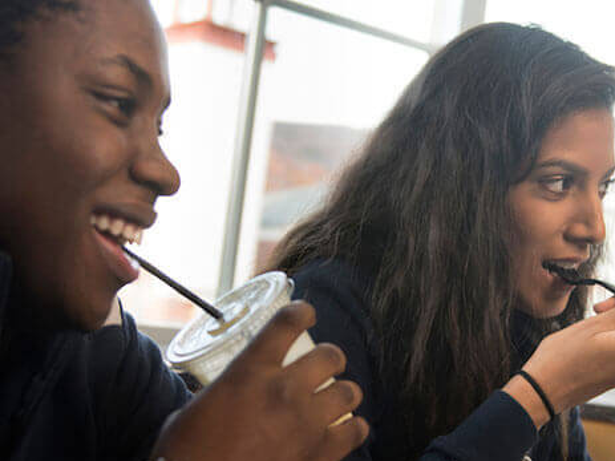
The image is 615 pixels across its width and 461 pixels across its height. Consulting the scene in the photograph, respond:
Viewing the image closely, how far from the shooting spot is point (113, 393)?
3.64ft

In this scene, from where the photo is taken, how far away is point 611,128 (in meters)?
1.58

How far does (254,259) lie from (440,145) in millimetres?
1130

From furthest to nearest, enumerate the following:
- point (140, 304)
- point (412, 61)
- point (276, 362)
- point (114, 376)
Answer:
point (412, 61), point (140, 304), point (114, 376), point (276, 362)

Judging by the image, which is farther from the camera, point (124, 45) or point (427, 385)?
point (427, 385)

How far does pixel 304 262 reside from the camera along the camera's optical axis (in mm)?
1547

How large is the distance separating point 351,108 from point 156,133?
1.98m

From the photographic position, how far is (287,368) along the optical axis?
78 cm

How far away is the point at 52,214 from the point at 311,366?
0.26m

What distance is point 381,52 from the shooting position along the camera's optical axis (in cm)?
291

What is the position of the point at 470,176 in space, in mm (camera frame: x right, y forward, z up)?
(279, 1550, 93)

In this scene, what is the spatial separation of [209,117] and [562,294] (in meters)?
1.24

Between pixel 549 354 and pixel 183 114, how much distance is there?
1.43 meters

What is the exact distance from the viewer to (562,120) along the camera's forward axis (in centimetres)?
154

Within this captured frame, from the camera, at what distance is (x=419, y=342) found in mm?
1442

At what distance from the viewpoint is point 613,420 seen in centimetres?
257

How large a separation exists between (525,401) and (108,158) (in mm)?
711

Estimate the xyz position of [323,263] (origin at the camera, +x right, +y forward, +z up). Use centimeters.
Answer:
(3, 148, -5)

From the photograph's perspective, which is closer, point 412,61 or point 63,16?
point 63,16

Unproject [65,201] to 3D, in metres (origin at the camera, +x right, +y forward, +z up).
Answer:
(-0.21, 0.84, 0.03)

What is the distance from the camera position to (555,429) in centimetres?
161

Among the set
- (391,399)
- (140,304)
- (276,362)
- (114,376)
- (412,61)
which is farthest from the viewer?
(412,61)

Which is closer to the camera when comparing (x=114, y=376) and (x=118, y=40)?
(x=118, y=40)
